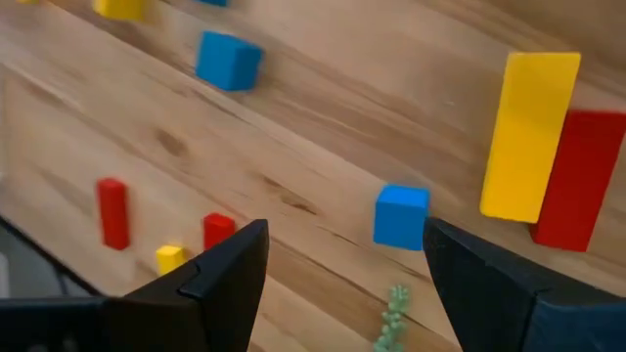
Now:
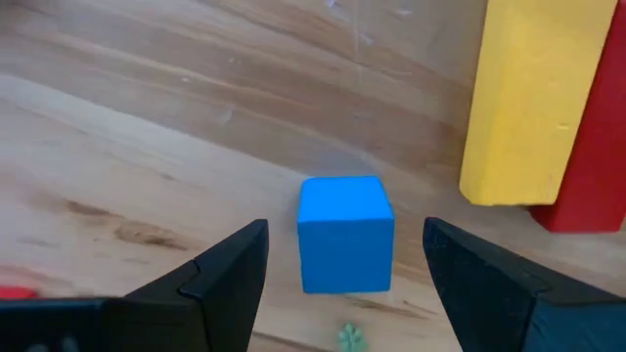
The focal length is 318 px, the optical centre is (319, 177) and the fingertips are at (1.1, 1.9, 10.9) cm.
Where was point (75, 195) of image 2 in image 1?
[268, 173]
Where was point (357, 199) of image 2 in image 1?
[410, 197]
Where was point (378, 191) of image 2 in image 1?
[424, 196]
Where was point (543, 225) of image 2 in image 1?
[532, 237]
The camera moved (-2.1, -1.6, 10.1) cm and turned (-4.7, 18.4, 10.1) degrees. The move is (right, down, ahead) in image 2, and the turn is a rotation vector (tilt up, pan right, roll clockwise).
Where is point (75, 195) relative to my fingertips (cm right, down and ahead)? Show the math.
Match in image 1: (268, 173)
Lens distortion: small
With the camera's turn undone = (268, 173) rotated by (4.7, -18.4, -10.1) degrees = (151, 165)
Disparity in x = 151 - 75 = 76 px
Pixels from centre = 151 - 319 = -168 px
Depth = (focal length · move right - pixels from centre · move ahead) / disparity = (318 · (-2.1) - (-168) · 10.1) / 76 = (-667.8 - (-1696.8)) / 76 = 1029 / 76 = 13.5 cm
Right of the camera ≈ -10.5 cm
Down from the camera ≈ 0.8 cm
From the fingertips = (right, down, depth) - fingertips = (-10.5, 0.8, 13.5) - (1.1, 1.9, 10.9) = (-11.6, -1.1, 2.6) cm
Between the fingers? no
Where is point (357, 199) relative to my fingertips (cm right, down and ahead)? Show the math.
Match in image 1: (410, 197)
Lens distortion: small
With the camera's turn undone = (410, 197) rotated by (4.7, -18.4, -10.1) degrees = (306, 164)
Disparity in x = 306 - 357 = -51 px
Pixels from centre = 306 - 319 = -13 px
Depth = (focal length · move right - pixels from centre · move ahead) / disparity = (318 · (-2.1) - (-13) · 10.1) / (-51) = (-667.8 - (-131.3)) / (-51) = -536.5 / (-51) = 10.5 cm
Right of the camera = (x - centre x) · depth / focal length = (357 - 319) · 10.5 / 318 = 1.3 cm
Down from the camera = (y - centre y) · depth / focal length = (199 - 177) · 10.5 / 318 = 0.7 cm
From the fingertips = (right, down, depth) - fingertips = (1.3, 0.7, 10.5) - (1.1, 1.9, 10.9) = (0.2, -1.2, -0.4) cm
Between the fingers? maybe
